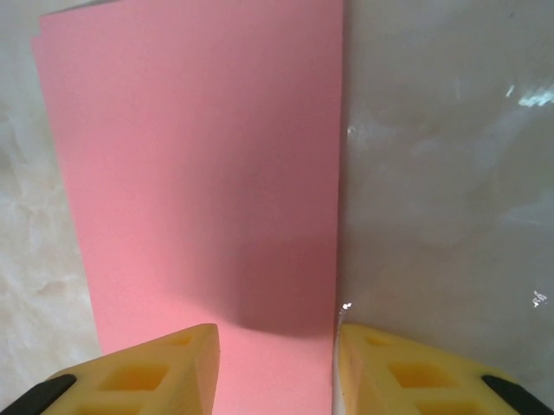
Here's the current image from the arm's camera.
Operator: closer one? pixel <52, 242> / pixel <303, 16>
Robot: Pixel <303, 16>.
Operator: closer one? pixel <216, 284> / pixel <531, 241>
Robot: Pixel <531, 241>.
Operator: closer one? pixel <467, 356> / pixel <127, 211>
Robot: Pixel <467, 356>.
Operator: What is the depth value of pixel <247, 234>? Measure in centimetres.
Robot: About 9 cm.
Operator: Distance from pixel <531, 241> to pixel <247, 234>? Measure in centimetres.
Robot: About 6 cm.
